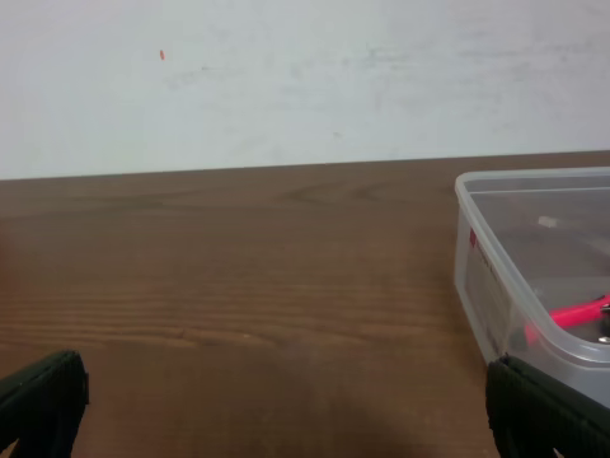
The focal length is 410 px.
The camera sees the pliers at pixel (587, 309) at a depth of 30 cm.
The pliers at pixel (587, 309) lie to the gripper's right.
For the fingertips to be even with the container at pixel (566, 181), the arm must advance 23 cm.
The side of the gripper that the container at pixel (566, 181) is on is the right.
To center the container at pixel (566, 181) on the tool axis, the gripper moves 21 cm right and 3 cm down.
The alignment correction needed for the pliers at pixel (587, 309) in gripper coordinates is 22 cm right and 11 cm down.
